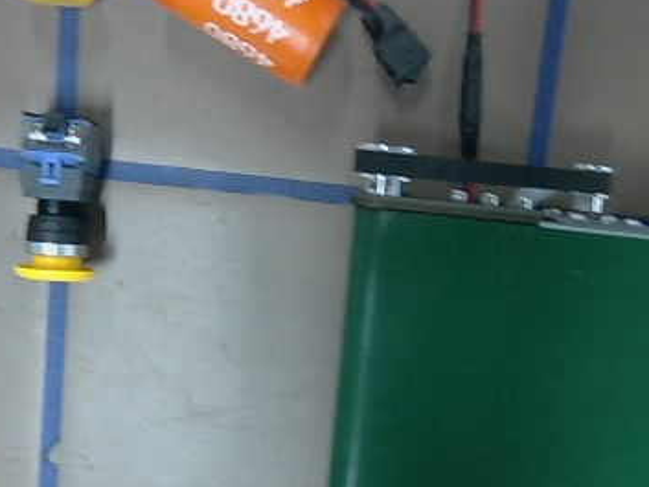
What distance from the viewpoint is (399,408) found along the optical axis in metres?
0.38

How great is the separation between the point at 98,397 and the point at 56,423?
0.089 feet

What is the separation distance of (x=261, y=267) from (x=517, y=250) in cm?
13.5

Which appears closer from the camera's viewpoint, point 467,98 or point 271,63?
point 271,63

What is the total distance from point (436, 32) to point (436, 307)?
144 mm

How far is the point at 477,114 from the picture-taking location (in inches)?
16.89

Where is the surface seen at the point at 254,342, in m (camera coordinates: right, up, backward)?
(-0.037, -0.052, -0.446)

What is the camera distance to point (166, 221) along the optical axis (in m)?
0.44

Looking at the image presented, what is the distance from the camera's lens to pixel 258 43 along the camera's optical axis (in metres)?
0.39

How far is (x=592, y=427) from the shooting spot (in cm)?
38.5

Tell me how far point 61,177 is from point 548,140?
24.0 centimetres

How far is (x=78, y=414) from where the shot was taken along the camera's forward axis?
0.45 m

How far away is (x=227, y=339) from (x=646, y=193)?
0.753 feet

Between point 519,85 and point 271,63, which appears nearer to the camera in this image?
point 271,63

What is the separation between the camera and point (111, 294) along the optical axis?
441mm

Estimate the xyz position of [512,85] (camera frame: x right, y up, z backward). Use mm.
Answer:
(94, 79, -434)

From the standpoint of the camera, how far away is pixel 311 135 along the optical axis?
0.43 m

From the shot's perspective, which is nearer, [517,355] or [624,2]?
[517,355]

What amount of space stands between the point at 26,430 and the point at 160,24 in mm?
224

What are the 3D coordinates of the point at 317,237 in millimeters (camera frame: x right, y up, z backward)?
(-4, 3, -440)

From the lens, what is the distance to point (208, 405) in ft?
1.47
